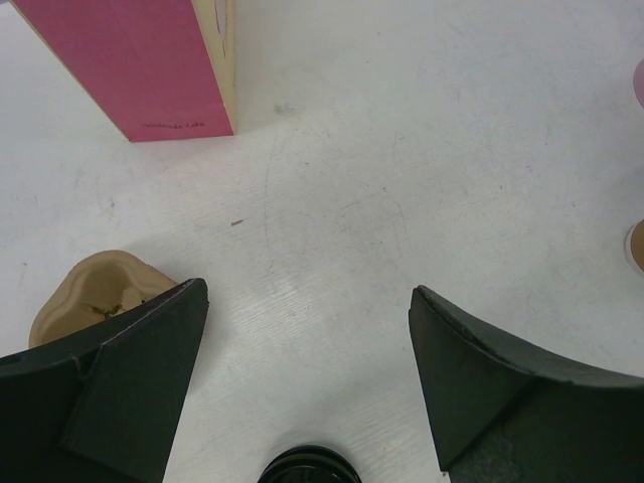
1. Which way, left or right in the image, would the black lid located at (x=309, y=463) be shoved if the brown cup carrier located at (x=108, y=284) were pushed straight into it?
right
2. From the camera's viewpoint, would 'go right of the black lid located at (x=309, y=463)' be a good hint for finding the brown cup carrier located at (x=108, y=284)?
no
